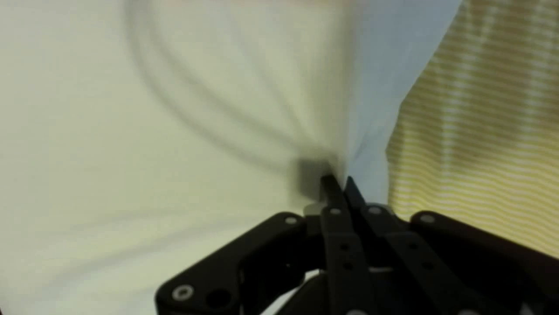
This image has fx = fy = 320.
pixel x=149, y=295 rearward offset from pixel x=181, y=282: 199mm.
lens-to-pixel x=165, y=16 distance: 170mm.
farthest of pixel x=160, y=49 and pixel x=183, y=208: Pixel x=183, y=208.
camera-to-pixel x=88, y=127 distance: 206mm.
depth of pixel x=7, y=41: 184mm.
distance pixel x=165, y=16 to pixel x=149, y=295: 238mm.
